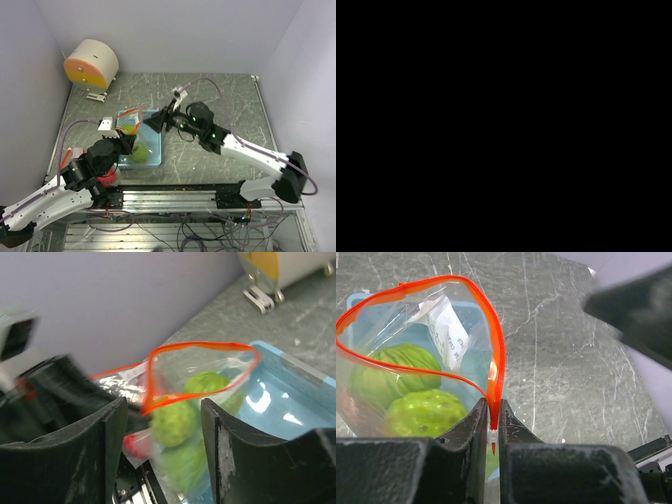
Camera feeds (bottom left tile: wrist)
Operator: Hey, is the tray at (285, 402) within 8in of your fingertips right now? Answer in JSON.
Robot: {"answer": false}
